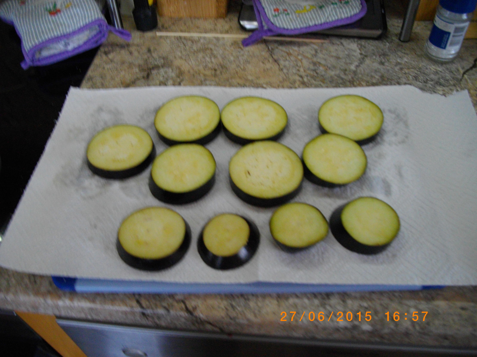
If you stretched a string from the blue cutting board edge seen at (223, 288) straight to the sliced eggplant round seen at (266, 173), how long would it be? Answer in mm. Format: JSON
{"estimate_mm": 135}
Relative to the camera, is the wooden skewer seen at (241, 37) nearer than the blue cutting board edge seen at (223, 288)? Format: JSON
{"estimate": false}
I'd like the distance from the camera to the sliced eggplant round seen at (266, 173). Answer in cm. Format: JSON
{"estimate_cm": 57.1}
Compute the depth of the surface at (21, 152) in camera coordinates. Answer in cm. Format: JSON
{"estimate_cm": 63.6}
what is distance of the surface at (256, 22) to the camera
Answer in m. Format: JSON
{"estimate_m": 0.785}
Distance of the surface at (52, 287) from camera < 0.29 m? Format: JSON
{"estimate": false}
